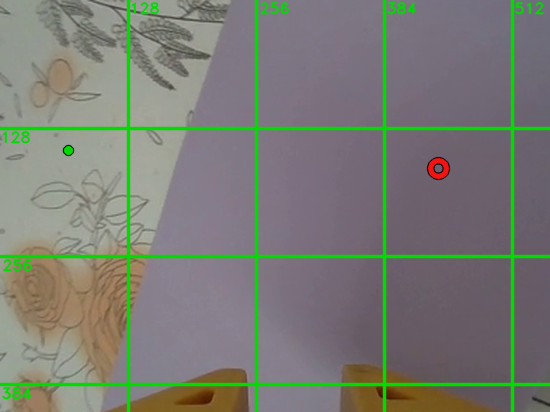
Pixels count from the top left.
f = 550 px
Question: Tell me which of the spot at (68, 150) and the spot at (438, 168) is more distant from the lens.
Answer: the spot at (68, 150)

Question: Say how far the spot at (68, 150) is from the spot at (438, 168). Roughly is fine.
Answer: 11cm

